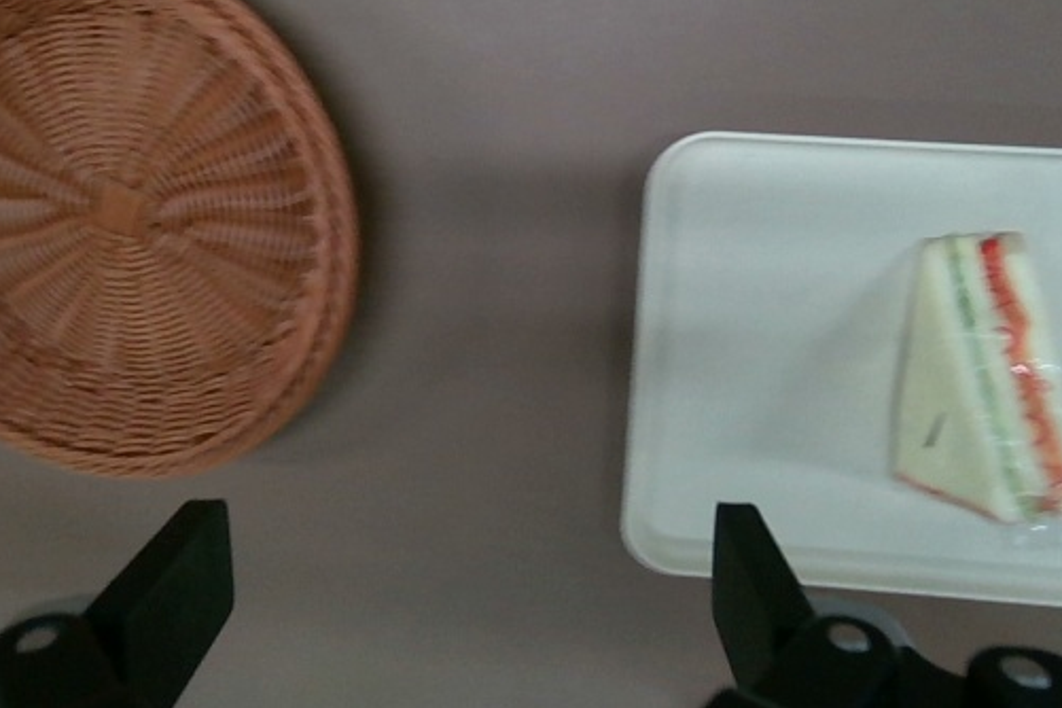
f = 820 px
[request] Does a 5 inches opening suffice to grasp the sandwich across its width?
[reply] Yes.
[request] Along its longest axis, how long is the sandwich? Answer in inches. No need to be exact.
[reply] Roughly 6 inches.
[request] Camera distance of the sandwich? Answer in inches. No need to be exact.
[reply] Roughly 15 inches.
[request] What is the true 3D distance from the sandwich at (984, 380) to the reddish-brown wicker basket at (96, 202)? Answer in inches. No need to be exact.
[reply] Roughly 19 inches.
